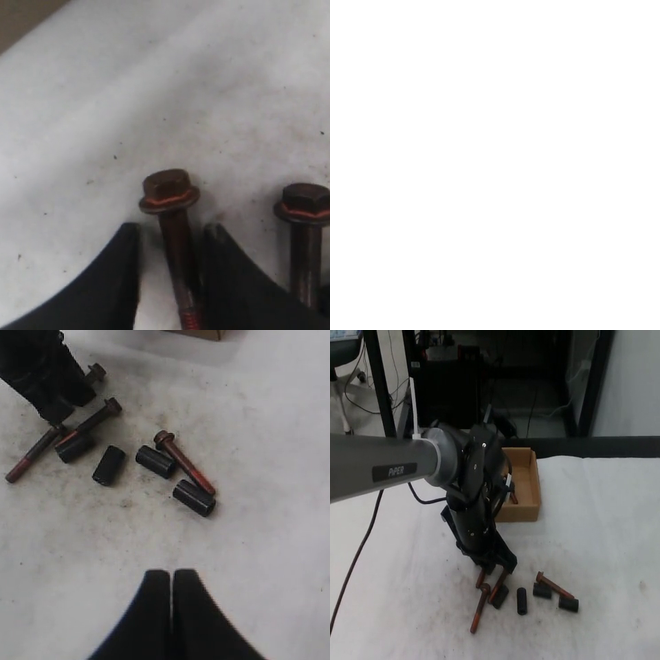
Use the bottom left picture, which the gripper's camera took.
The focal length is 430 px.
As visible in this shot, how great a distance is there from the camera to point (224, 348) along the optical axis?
16.55 inches

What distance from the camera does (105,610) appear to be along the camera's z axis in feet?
1.177

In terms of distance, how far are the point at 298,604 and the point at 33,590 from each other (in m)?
0.217

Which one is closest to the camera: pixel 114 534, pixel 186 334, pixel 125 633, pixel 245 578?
pixel 125 633

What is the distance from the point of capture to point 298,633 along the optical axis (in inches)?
12.70

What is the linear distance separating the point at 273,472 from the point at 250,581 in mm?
93

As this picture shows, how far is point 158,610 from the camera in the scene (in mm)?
94

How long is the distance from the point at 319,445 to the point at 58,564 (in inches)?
9.61

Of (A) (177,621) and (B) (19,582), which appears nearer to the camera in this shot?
(A) (177,621)

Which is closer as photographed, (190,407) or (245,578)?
(245,578)

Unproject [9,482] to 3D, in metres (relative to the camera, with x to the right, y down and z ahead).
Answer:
(-0.148, -0.012, 0.419)

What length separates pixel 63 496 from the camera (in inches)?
15.84

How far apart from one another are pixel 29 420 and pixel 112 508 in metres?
0.134

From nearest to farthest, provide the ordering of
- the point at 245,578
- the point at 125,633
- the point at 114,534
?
the point at 125,633 < the point at 245,578 < the point at 114,534

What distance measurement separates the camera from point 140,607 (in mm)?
95

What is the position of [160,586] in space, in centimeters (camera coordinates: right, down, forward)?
(-0.1, 2.2, 10.4)

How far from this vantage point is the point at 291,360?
1.313 ft

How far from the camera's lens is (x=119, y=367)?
17.27 inches

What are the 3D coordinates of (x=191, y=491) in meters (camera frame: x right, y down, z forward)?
(0.022, -0.003, 0.361)

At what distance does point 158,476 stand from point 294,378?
0.500 feet

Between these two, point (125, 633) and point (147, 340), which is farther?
point (147, 340)

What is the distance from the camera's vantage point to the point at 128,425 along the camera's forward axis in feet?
1.356

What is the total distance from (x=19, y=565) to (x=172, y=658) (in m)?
0.309
